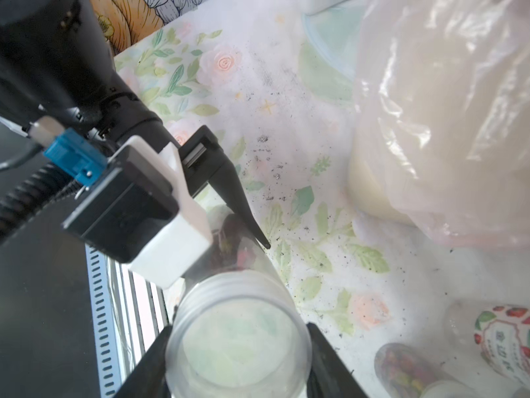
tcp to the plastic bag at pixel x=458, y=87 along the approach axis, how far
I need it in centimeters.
approx. 4 centimeters

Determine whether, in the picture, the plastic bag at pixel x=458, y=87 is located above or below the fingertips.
above

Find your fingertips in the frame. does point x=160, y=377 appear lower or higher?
lower

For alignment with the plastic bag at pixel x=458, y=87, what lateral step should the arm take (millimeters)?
right: 86 millimeters

